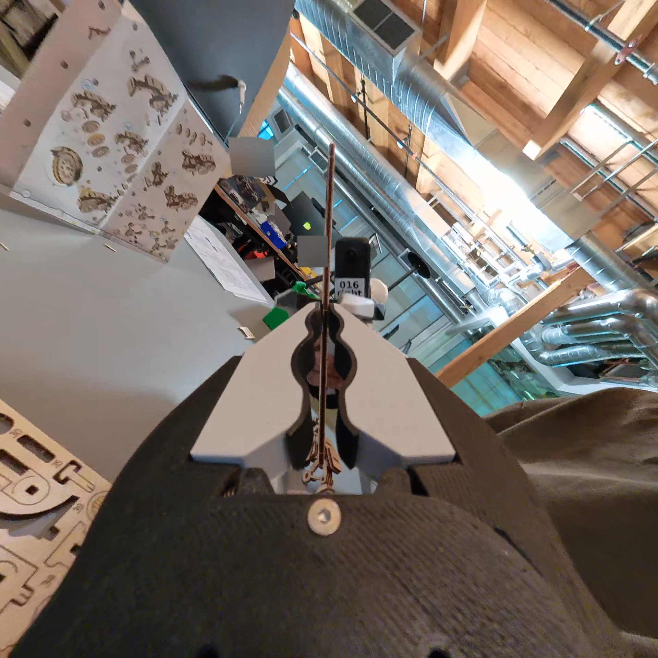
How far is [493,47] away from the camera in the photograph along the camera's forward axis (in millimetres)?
2554

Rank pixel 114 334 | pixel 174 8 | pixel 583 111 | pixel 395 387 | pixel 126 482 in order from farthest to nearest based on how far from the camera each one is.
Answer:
pixel 583 111, pixel 174 8, pixel 114 334, pixel 395 387, pixel 126 482

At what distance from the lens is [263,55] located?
359 millimetres

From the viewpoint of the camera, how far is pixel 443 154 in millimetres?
4062

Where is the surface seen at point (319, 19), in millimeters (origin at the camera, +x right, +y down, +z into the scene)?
(-101, -3322, 2962)

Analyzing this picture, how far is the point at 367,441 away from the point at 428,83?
3.370m

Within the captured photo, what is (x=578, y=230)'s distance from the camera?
2.209 metres

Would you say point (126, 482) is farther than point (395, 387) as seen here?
No

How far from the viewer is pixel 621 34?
1.583 m

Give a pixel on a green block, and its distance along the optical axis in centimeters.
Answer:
(274, 317), 55.6 centimeters

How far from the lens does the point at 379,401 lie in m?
0.078

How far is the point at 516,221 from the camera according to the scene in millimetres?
2575

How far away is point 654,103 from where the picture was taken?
1948 mm

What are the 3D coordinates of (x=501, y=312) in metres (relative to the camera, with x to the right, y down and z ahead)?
(2.496, -0.246, 4.001)

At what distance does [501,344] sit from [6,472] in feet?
10.503

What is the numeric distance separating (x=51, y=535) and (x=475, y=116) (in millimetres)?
3304

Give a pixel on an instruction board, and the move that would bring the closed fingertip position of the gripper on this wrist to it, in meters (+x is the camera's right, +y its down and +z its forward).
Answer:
(107, 142), offset (-0.187, -0.143, 0.080)

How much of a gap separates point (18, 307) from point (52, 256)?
0.069 meters

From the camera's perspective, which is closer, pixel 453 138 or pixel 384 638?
pixel 384 638

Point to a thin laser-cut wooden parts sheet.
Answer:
(329, 231)
